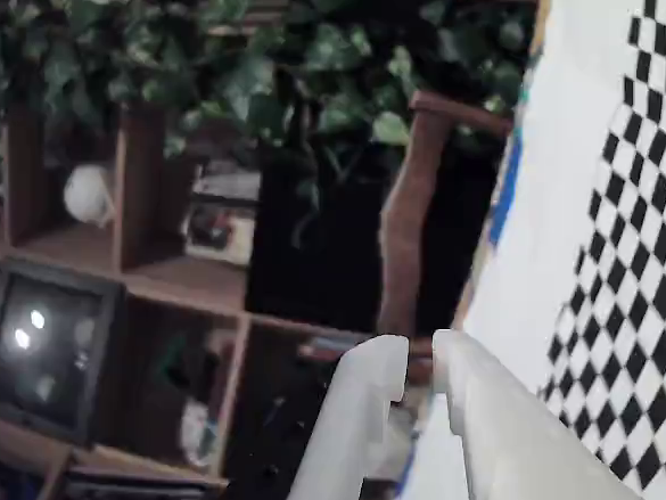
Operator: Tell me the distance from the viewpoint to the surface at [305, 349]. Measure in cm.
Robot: 141.3
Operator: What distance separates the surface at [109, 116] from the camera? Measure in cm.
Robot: 139.0
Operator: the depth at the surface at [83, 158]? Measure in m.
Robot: 1.651
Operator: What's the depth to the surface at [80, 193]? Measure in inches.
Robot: 63.7
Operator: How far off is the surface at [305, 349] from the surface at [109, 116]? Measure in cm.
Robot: 72.8
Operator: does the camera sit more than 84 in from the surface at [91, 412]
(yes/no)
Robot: no
